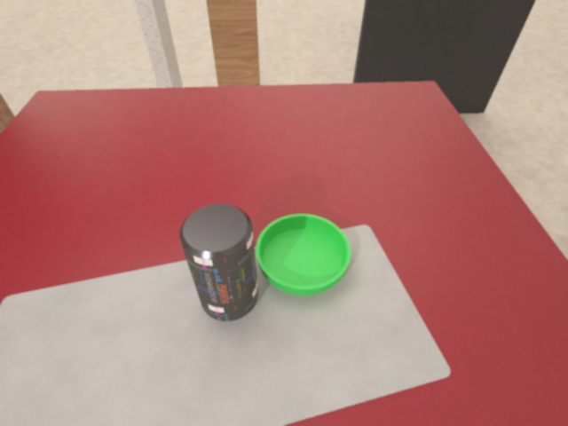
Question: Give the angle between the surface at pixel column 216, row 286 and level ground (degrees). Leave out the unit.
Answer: 90

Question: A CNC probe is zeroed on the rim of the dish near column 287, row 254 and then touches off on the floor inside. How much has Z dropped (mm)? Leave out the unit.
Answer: 21

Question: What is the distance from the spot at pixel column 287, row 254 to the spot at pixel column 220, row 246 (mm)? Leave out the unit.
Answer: 155

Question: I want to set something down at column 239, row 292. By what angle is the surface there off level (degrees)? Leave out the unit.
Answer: 90

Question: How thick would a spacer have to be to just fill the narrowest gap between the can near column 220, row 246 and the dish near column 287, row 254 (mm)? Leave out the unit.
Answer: 10

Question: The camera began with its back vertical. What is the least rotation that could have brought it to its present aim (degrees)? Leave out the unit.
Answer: 47

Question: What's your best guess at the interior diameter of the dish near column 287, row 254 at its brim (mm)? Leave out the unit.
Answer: 105

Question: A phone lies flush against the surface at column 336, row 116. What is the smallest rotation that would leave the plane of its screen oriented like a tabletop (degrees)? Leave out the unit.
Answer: 0

